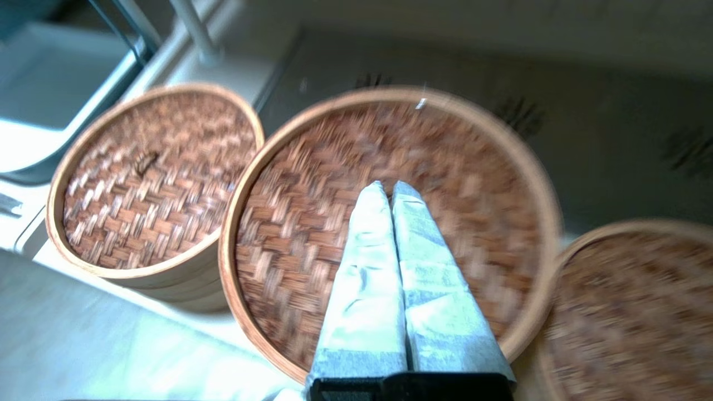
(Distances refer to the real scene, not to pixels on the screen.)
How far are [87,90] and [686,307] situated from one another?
1.053m

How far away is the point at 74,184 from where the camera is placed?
1.454ft

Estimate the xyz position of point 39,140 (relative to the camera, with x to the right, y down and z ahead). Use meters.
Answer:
(-0.643, -0.122, 0.718)

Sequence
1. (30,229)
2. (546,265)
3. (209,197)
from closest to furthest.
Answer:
(546,265)
(209,197)
(30,229)

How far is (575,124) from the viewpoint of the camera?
1.973ft

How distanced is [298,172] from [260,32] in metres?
0.544

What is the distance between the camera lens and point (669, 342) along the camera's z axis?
304mm

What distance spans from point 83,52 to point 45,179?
0.390 metres

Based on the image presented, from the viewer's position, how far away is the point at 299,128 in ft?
1.243

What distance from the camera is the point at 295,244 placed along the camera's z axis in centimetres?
33.7

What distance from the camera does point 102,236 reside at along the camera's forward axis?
40.5cm

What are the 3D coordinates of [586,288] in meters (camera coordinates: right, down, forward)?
(0.219, 0.084, 0.341)

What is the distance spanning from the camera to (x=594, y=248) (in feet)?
1.180

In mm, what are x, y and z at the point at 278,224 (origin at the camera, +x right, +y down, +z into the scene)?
(-77, 22, 349)

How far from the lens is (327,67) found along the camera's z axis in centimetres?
71.0

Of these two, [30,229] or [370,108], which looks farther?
[30,229]

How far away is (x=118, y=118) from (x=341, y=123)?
321 mm

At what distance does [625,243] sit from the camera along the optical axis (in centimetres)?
35.7

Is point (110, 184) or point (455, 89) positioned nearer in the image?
point (110, 184)

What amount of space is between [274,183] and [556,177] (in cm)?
45.0

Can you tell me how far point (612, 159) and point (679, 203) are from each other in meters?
0.105

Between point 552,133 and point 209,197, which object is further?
point 552,133

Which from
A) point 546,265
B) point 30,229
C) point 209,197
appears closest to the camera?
point 546,265
